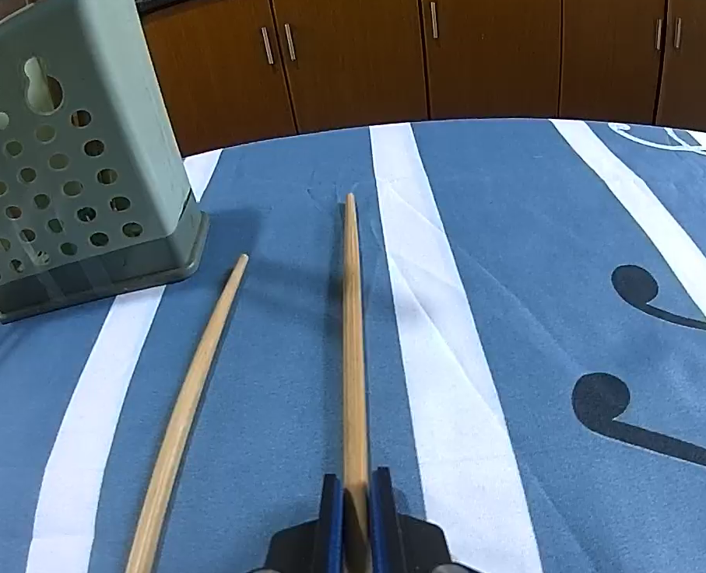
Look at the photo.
How far is the spot at pixel (152, 542) away from the spot at pixel (123, 560), in inches?
Estimated: 0.5 in.
For the spot at pixel (296, 469) and the spot at pixel (553, 303), whose distance to the camera is larger?
The spot at pixel (553, 303) is the more distant one.
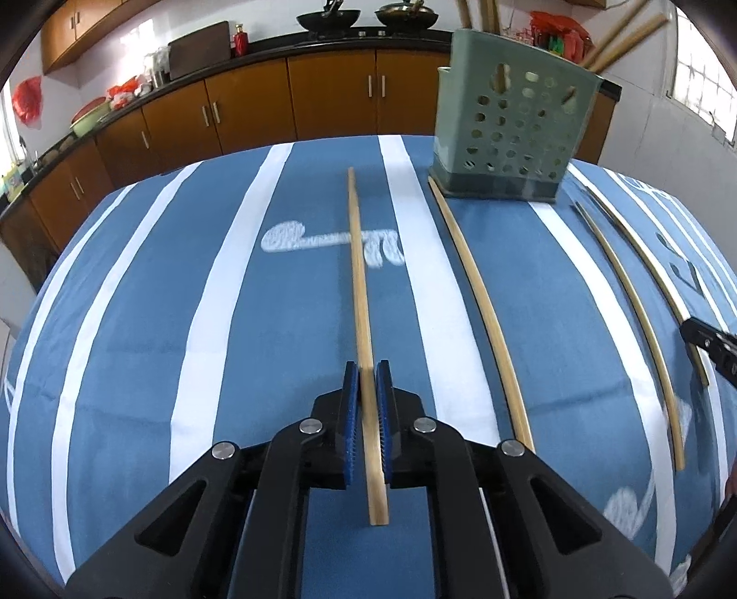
How far is the spot at pixel (529, 203) away from the spot at pixel (605, 226), in inches?
Estimated: 3.9 in.
For the spot at pixel (178, 322) and the spot at pixel (529, 203), whose distance to the camera is larger?
The spot at pixel (529, 203) is the more distant one.
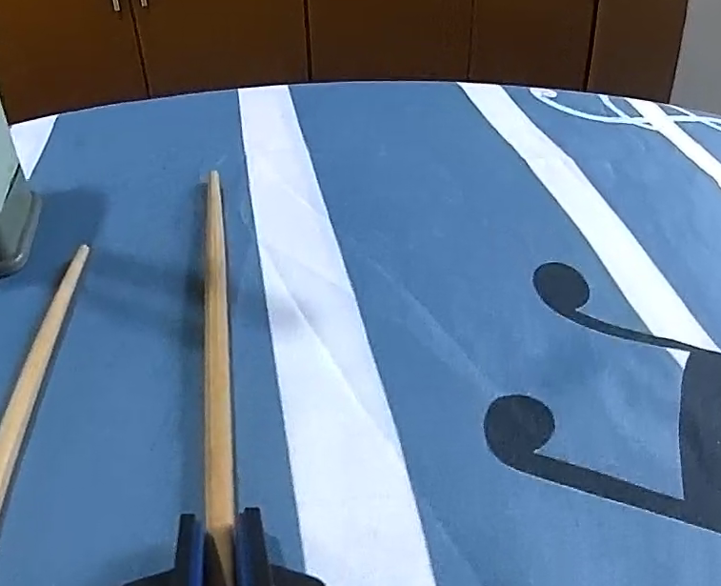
How far is the spot at pixel (541, 350) away from the spot at pixel (572, 162), in inches?
Estimated: 5.7 in.
For the spot at pixel (707, 543) and the spot at pixel (265, 132), whose distance to the camera is larger?
The spot at pixel (265, 132) is the more distant one.
